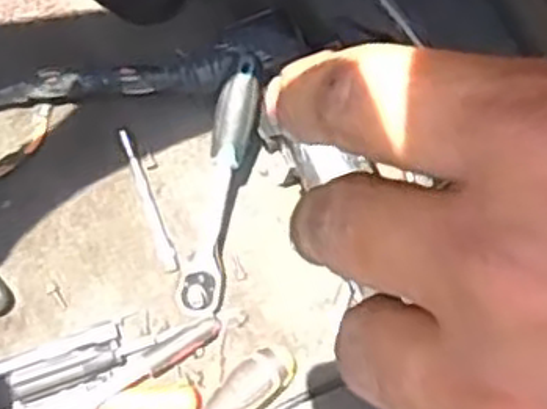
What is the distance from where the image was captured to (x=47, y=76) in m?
0.72

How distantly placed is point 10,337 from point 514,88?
62.7 cm

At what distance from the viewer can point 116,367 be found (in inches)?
28.11

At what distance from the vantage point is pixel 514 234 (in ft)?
0.45

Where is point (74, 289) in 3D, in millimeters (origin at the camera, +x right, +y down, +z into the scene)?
(-157, 67, 726)

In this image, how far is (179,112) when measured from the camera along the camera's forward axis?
0.75 metres

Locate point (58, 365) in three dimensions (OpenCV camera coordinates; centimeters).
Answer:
(-16.4, 12.3, 70.9)

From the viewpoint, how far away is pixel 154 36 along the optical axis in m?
0.77

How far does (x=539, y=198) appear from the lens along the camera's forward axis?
0.14 metres

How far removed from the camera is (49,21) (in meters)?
0.76

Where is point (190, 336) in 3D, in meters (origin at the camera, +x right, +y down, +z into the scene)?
(-0.065, 0.101, 0.725)

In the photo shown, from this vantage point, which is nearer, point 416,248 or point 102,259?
point 416,248

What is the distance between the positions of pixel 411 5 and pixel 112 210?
33.0 centimetres

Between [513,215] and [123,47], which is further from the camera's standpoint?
[123,47]

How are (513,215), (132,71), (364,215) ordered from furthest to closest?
(132,71) → (364,215) → (513,215)

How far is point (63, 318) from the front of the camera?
28.33 inches

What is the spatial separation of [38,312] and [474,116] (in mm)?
618

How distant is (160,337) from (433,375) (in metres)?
0.59

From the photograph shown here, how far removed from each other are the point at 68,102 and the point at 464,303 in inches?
24.71

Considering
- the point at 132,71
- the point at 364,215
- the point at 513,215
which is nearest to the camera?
the point at 513,215

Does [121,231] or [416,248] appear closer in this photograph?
[416,248]

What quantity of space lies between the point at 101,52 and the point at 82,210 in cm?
13.5

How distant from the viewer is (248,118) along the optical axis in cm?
70.0
